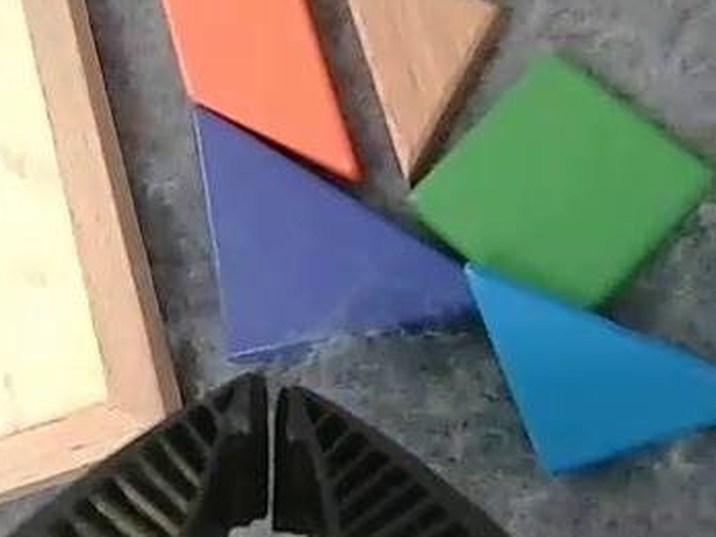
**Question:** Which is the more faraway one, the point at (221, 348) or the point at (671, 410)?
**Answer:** The point at (221, 348)

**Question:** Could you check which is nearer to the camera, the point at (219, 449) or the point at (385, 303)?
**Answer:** The point at (219, 449)

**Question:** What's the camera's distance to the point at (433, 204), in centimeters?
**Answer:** 15.3cm

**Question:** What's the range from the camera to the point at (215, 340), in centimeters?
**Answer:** 16.1cm

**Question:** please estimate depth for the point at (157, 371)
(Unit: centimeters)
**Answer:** 15.8cm

